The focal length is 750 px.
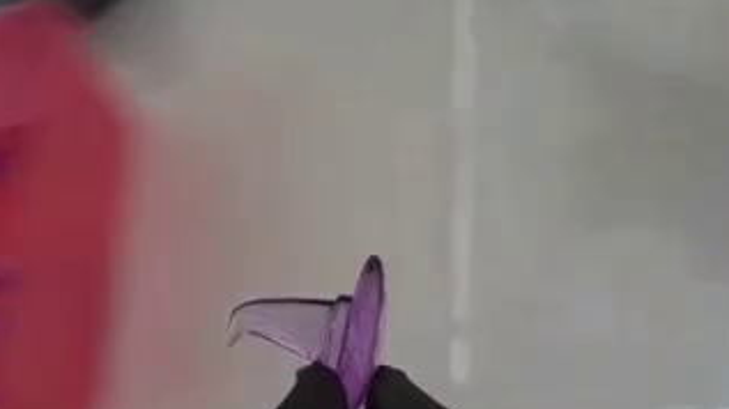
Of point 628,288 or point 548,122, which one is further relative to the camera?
point 548,122

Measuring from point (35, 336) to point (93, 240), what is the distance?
0.057m

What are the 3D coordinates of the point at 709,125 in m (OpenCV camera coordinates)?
(0.117, -0.026, 0.272)

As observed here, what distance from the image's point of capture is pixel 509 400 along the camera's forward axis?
0.821 ft

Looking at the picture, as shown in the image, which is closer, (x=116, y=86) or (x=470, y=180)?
(x=470, y=180)

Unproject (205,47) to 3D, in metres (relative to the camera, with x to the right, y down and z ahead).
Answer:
(-0.077, -0.075, 0.360)

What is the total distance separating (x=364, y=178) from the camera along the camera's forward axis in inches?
11.93

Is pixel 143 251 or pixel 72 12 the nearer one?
pixel 143 251

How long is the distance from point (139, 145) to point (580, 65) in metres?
0.196

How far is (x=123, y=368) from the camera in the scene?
0.299m

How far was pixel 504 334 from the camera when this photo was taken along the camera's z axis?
0.854 ft

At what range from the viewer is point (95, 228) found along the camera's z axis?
0.304 meters

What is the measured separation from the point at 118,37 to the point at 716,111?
27.6cm

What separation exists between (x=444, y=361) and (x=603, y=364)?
0.052 m

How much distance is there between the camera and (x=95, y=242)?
0.995 feet

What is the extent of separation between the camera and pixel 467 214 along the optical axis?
28.3 cm

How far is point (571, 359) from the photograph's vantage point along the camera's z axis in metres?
0.250
